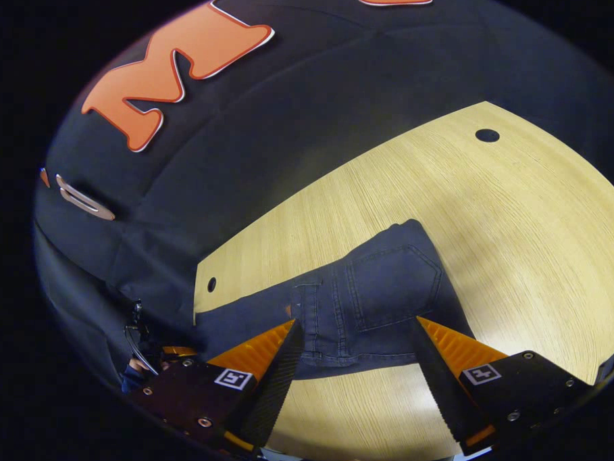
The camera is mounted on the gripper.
[request] What's the z-distance of the surface at [371, 140] from the camera (metres)? Reply in plain English.
[reply] It's 0.417 m away.
[request] What's the range from the camera to the surface at [507, 178] (metres)? Reply in plain English.
[reply] Looks like 0.206 m.
[request] What's the straight distance from the surface at [371, 140] over to the surface at [499, 326] (metres)? Reply in plain English.
[reply] Best guess: 0.449 m.
[request] The surface at [293, 106] — depth (metres)? Reply in plain English.
[reply] Maybe 0.329 m.
[request] What distance separates the surface at [398, 141] from the camera (metres)? Reply in plain English.
[reply] Somewhere near 0.399 m.
[request] So how far is the surface at [507, 178] from the surface at [448, 220] (metres)? Reply in plain English.
[reply] roughly 0.129 m
[request] What's the distance from my viewpoint to the surface at [448, 220] (metres)? Reply in plain English.
[reply] Roughly 0.251 m.
[request] Looking at this photo, is the surface at [499, 326] or the surface at [284, 220] farther from where the picture was taken? Reply in plain English.
[reply] The surface at [284, 220] is further.
